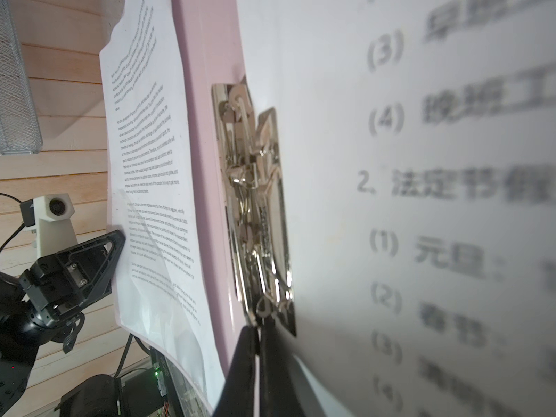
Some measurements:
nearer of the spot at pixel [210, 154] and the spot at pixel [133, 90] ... the spot at pixel [210, 154]
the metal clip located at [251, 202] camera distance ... 94 millimetres
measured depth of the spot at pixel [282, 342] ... 95 millimetres
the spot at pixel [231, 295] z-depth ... 124 millimetres
